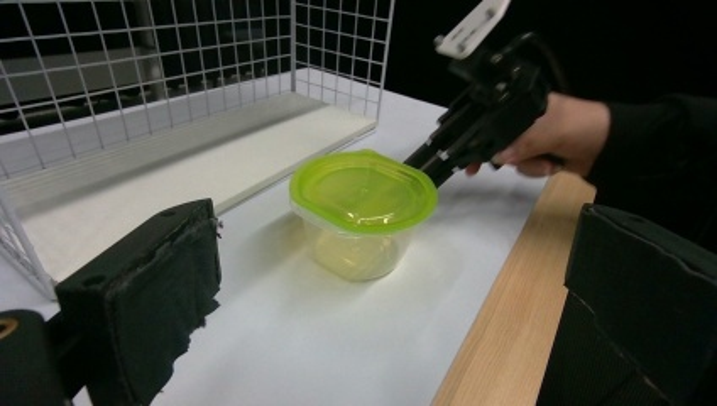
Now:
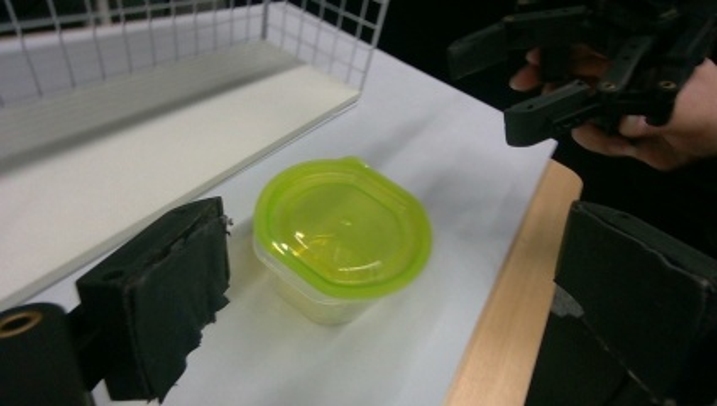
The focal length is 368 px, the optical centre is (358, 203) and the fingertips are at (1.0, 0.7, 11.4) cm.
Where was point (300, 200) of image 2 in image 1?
[325, 180]
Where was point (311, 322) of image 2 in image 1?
[343, 280]
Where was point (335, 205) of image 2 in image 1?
[354, 180]
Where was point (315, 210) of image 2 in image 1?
[337, 185]
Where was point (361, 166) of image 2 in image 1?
[375, 154]
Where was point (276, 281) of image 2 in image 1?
[312, 253]
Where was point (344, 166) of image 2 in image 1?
[361, 156]
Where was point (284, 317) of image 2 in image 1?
[318, 278]
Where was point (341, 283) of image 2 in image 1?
[361, 223]
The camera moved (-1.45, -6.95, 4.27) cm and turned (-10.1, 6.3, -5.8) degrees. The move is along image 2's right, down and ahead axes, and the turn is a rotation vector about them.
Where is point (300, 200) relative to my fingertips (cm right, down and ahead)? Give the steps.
In image 1: (325, 180)
Lens distortion: small
Corrected for the turn = (325, 180) rotated by (10.1, -6.3, 5.8) degrees = (288, 107)
Shift in y = 107 − 200 = -93 px
Pixels from centre = 107 − 203 = -96 px
Depth = (focal length × move down − pixels from centre × move ahead) ÷ shift = (368 × (-6.95) − (-96) × 4.27) ÷ (-93) = (-2557.6 − (-409.92)) ÷ (-93) = -2147.68 ÷ (-93) = 23.1 cm
Right of the camera = (x − centre x) × depth ÷ focal length = (300 − 358) × 23.1 ÷ 368 = -3.6 cm
Down from the camera = (y − centre y) × depth ÷ focal length = (200 − 203) × 23.1 ÷ 368 = -0.2 cm
Offset = (right, down, depth) − fingertips = (-3.6, -0.2, 23.1) − (1.0, 0.7, 11.4) = (-4.6, -0.9, 11.7) cm
Would the fingertips close on that exact spot? no
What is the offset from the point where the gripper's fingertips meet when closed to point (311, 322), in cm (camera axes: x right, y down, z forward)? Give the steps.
In image 1: (343, 280)
Lens distortion: small
Corrected for the turn = (343, 280) rotated by (10.1, -6.3, 5.8) degrees = (298, 211)
Shift in y = 211 − 322 = -111 px
Pixels from centre = 211 − 203 = 8 px
Depth = (focal length × move down − pixels from centre × move ahead) ÷ shift = (368 × (-6.95) − 8 × 4.27) ÷ (-111) = (-2557.6 − 34.16) ÷ (-111) = -2591.76 ÷ (-111) = 23.3 cm
Right of the camera = (x − centre x) × depth ÷ focal length = (311 − 358) × 23.3 ÷ 368 = -3.0 cm
Down from the camera = (y − centre y) × depth ÷ focal length = (322 − 203) × 23.3 ÷ 368 = 7.5 cm
Offset = (right, down, depth) − fingertips = (-3.0, 7.5, 23.3) − (1.0, 0.7, 11.4) = (-4.0, 6.8, 11.9) cm
Would the fingertips close on that exact spot? no
